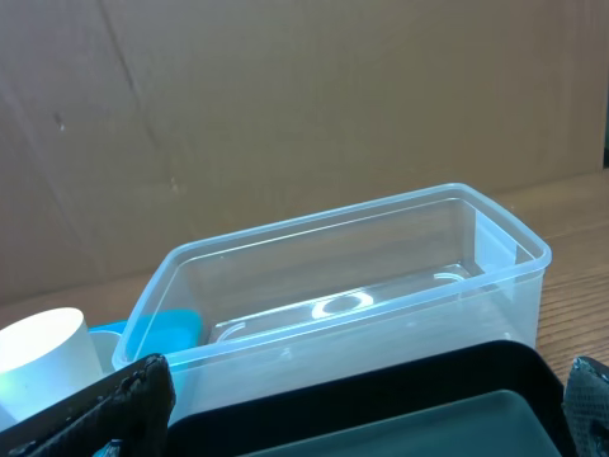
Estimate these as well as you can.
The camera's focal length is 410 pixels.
(1) How far in front of the tool tip does the white cup seen at (33, 363) sit along the approach axis, ignoring sideways offset? I need it in centimetres. Answer in a sentence.
Solution: Ignoring sideways offset, the white cup seen at (33, 363) is ahead of the fingertips along the approach axis by 15.1 cm.
(2) Right or left: which way to slide the gripper toward the white cup seen at (33, 363)? Answer in a sentence.
Solution: Horizontally, the white cup seen at (33, 363) is offset from the gripper to the left.
